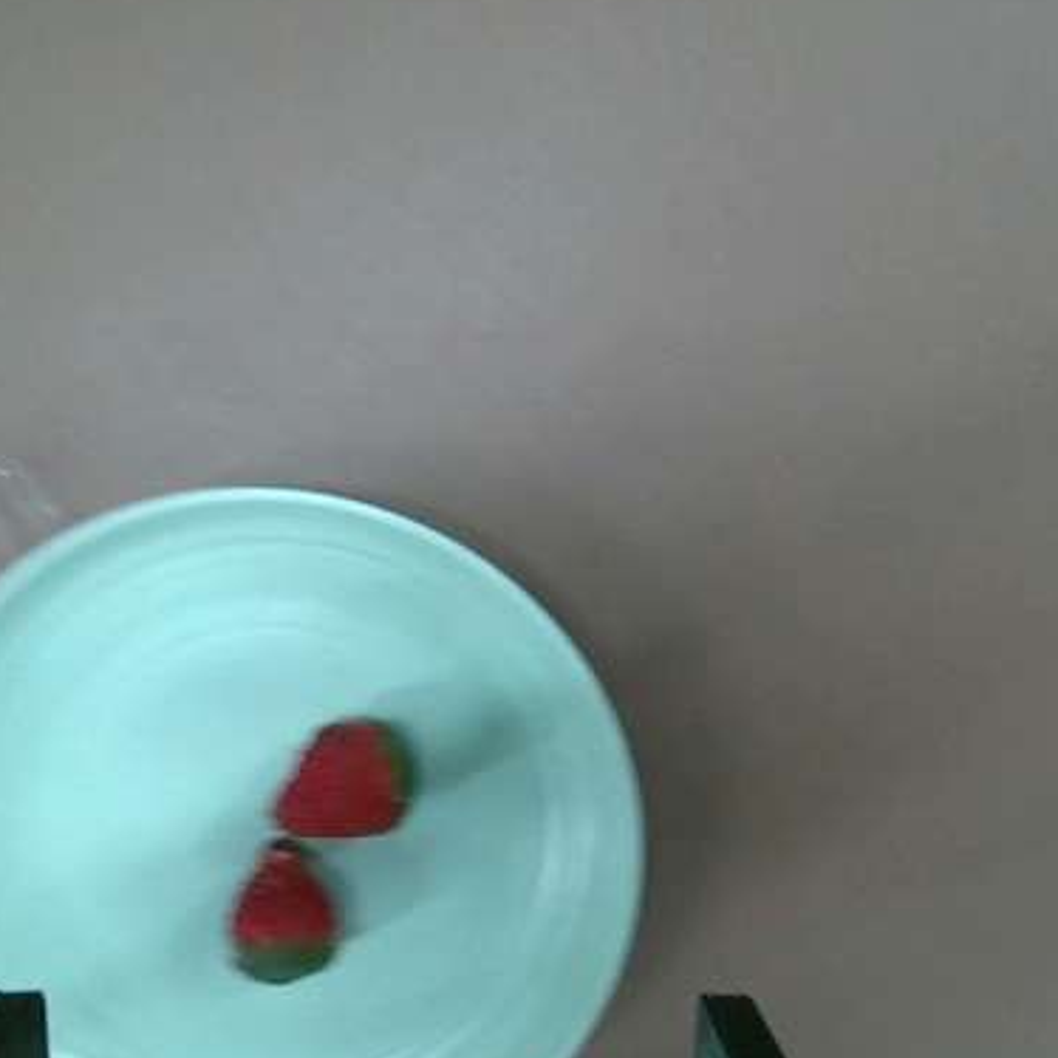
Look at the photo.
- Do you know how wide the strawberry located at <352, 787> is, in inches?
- It measures about 1.2 inches.
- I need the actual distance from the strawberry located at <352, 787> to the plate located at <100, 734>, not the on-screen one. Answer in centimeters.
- It's about 7.6 centimeters.
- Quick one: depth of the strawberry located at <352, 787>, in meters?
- Around 0.280 meters.
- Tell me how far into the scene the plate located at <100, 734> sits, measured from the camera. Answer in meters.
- Its depth is about 0.302 meters.
